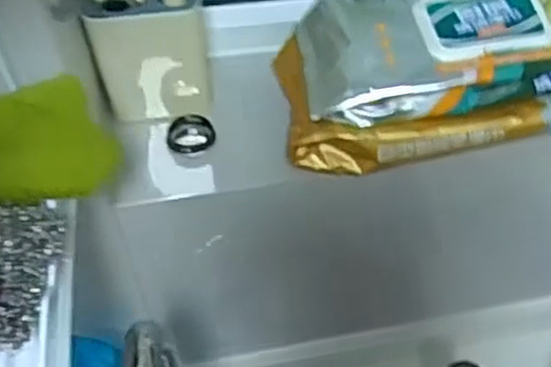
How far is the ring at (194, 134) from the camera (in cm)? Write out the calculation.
Edges: (166, 135), (216, 135)
True size: about 3.8 cm
Apparent size = 216 - 166 = 50 px
Focal length: about 750 px
Depth = focal length * true size / apparent size = 750 * 3.8 / 50 = 57.0 cm
